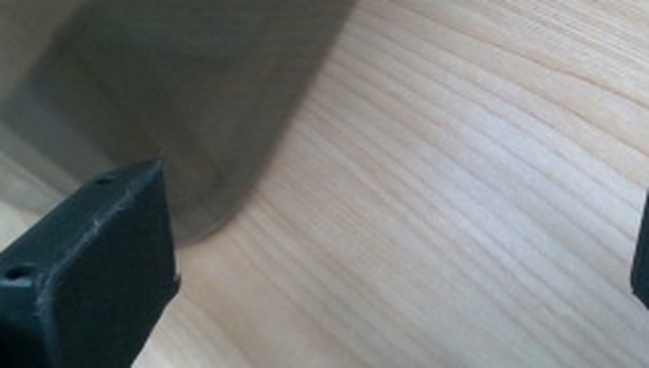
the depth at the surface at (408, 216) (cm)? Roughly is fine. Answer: Around 17 cm.
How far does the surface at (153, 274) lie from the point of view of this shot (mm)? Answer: Roughly 91 mm from the viewpoint.
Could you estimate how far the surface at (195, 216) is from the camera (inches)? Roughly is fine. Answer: About 7 in.
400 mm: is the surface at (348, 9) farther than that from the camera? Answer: No
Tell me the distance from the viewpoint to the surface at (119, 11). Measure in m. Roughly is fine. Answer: That's 0.14 m.
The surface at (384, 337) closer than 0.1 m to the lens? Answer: No
